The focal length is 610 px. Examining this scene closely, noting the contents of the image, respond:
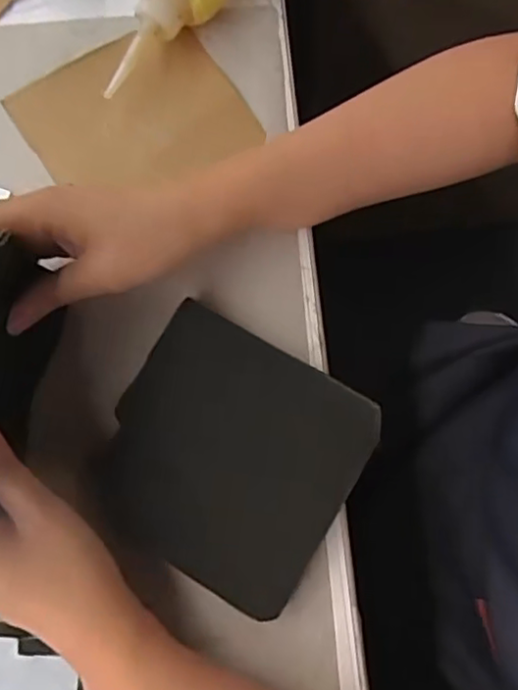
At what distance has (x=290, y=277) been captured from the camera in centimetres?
38.5

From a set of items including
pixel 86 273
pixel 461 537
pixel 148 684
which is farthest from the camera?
pixel 461 537

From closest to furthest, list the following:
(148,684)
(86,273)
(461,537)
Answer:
1. (148,684)
2. (86,273)
3. (461,537)

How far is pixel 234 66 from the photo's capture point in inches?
16.41

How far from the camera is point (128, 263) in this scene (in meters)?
0.331

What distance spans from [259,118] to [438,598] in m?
0.366

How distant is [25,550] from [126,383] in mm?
105

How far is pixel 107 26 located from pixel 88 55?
0.031 meters

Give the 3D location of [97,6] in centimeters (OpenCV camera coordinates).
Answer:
(-11.6, -24.9, 44.7)

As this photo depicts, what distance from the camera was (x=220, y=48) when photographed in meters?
0.419

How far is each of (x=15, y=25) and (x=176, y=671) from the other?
427 mm

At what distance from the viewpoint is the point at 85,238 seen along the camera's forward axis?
1.062 ft

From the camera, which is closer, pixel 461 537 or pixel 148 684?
pixel 148 684

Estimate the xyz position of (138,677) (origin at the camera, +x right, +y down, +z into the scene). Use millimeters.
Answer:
(-53, 150, 291)

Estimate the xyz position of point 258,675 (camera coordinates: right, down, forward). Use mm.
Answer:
(2, 170, 325)

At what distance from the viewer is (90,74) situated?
411 mm

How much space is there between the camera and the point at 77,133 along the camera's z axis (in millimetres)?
410

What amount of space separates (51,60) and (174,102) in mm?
98

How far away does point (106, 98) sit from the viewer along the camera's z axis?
1.328 ft

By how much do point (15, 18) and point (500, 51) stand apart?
1.111ft

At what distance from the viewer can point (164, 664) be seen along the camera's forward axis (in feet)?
0.982

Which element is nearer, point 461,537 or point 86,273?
point 86,273
